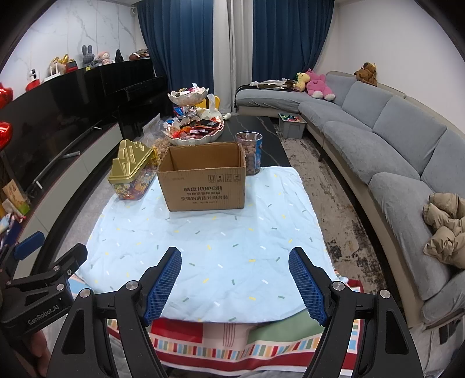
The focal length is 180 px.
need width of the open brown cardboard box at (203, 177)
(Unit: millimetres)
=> 231mm
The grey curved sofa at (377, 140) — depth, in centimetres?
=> 100.4cm
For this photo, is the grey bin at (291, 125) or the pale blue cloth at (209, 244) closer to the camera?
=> the pale blue cloth
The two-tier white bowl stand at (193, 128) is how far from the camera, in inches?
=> 27.8in
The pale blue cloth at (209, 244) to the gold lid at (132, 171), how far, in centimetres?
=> 35.2cm
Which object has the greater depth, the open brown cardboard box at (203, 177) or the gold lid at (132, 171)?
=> the gold lid
